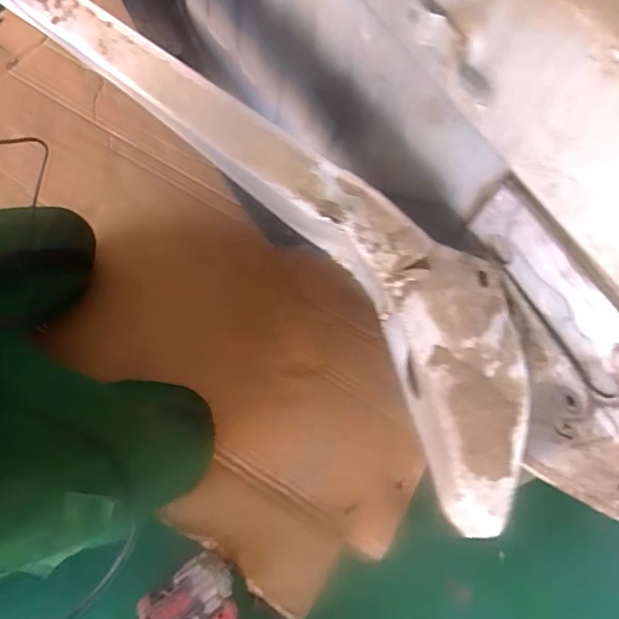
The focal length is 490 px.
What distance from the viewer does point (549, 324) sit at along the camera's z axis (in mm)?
303

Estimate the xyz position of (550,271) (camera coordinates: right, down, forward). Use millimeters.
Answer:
(134, -22, 287)

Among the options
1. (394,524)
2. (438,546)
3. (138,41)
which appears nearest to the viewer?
(138,41)

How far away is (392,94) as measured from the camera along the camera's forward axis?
35.9cm

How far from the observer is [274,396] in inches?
30.26

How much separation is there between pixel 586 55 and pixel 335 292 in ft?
1.951

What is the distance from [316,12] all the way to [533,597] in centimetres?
79.5

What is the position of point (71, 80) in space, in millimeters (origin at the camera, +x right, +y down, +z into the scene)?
(-491, -473, 947)

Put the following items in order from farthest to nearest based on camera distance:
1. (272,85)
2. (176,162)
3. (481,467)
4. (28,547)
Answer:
(176,162), (272,85), (28,547), (481,467)

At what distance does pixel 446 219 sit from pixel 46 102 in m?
0.927

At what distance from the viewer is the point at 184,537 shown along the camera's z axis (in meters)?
0.666

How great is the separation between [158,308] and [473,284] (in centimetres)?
60.3

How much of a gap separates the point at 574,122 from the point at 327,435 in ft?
1.974

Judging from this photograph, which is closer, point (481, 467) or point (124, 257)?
point (481, 467)

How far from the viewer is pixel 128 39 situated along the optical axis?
38.2cm

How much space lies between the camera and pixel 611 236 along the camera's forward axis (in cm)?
23.2

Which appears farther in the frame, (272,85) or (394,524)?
(394,524)

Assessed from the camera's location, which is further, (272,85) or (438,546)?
(438,546)

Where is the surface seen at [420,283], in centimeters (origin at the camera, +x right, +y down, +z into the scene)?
(6.9, -1.7, 31.6)

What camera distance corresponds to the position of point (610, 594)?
72.8 cm

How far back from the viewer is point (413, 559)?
0.785 meters

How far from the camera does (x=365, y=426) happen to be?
75.3cm

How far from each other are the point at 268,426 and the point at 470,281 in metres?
0.502
